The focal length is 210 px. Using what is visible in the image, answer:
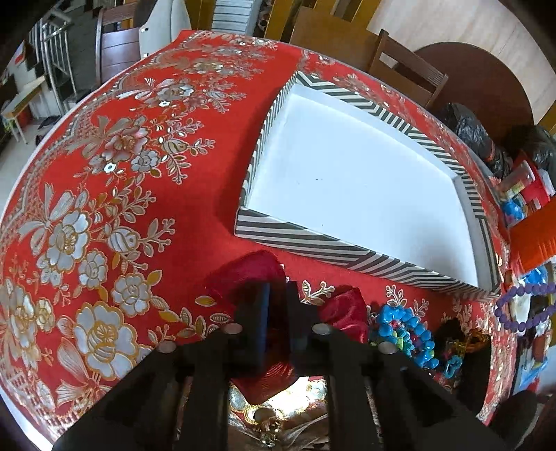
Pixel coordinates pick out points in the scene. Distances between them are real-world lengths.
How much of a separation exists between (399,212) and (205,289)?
190 millimetres

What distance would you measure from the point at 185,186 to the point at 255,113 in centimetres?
12.2

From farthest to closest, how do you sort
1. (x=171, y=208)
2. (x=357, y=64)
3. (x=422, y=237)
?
1. (x=357, y=64)
2. (x=422, y=237)
3. (x=171, y=208)

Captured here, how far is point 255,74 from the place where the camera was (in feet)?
0.849

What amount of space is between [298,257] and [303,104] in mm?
200

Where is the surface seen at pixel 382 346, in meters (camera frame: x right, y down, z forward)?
(0.037, 0.041, 0.063)

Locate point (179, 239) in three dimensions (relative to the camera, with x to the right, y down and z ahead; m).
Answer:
(-0.065, 0.005, 0.130)

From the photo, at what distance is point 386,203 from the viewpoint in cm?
19.3

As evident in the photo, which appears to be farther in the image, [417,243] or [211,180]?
[417,243]

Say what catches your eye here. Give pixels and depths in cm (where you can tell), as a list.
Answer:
- blue bead bracelet [403,326]
- orange container [535,239]
- red bow hair clip [257,267]: 12.7 cm

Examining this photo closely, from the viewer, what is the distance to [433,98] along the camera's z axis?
65.1cm

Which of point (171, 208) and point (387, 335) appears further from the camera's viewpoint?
point (171, 208)

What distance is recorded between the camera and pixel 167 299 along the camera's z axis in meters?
0.113

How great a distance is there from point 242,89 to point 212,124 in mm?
91

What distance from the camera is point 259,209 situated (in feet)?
0.499

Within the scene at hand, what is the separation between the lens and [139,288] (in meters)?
0.110

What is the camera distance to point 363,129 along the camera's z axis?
0.246 meters

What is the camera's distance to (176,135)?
0.554 ft
